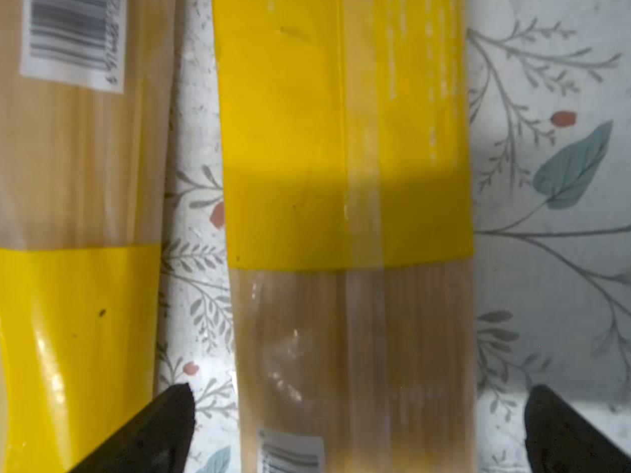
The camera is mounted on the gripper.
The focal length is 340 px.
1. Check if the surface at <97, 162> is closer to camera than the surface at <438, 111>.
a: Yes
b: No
b
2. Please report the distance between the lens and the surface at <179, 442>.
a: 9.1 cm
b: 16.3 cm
a
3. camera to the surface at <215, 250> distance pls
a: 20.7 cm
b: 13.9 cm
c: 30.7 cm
b
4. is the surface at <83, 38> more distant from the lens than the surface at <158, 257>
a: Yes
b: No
b
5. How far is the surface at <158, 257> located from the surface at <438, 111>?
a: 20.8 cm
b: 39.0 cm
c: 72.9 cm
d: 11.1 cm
d
